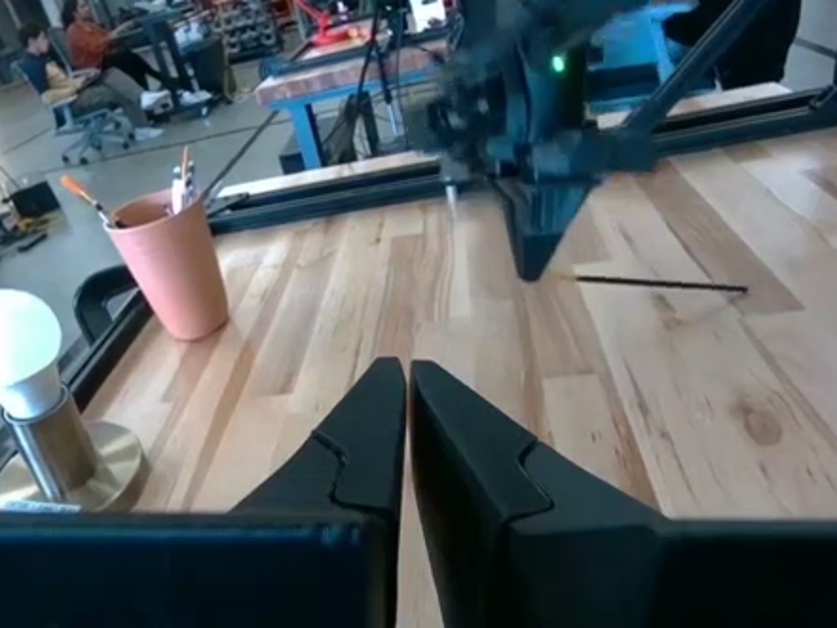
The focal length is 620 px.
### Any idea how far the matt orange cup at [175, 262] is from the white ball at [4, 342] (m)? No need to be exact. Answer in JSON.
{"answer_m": 0.19}

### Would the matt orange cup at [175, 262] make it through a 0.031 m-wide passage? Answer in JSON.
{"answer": false}

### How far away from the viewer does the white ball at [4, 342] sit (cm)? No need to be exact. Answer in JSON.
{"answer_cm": 34}

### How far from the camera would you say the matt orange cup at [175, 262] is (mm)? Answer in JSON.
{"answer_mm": 519}

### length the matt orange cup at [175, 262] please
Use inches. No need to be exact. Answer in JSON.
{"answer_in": 5}

